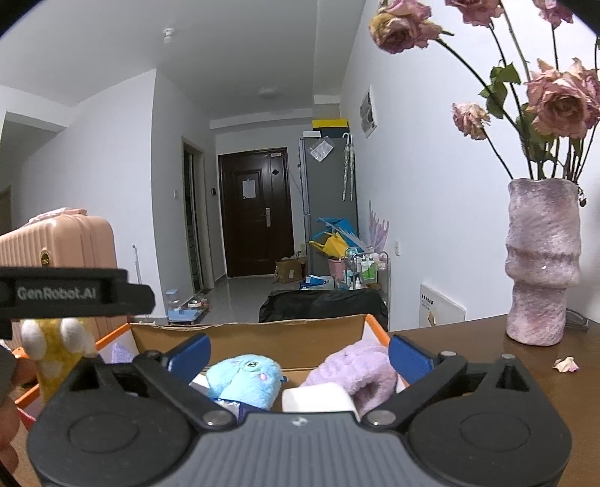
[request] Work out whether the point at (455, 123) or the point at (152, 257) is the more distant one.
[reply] It would be the point at (152, 257).
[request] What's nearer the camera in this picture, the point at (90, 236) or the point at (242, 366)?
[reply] That's the point at (242, 366).
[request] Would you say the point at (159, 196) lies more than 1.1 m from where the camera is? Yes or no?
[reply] yes
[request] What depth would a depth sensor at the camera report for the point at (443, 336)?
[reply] The point at (443, 336) sits about 0.389 m away.
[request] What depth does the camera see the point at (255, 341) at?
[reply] Approximately 0.334 m.
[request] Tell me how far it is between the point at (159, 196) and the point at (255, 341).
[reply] About 2.725 m, straight-line.
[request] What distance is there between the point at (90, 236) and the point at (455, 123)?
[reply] Roughly 0.606 m in a straight line.
